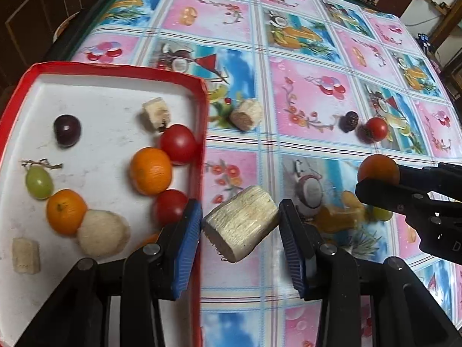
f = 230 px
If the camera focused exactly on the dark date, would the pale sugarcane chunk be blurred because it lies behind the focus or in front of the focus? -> in front of the focus
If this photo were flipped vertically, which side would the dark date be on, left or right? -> right
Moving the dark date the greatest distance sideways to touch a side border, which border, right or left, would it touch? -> left
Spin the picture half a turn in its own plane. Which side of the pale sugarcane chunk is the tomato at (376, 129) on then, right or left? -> left
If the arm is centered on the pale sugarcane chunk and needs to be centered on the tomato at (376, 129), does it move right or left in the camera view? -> right
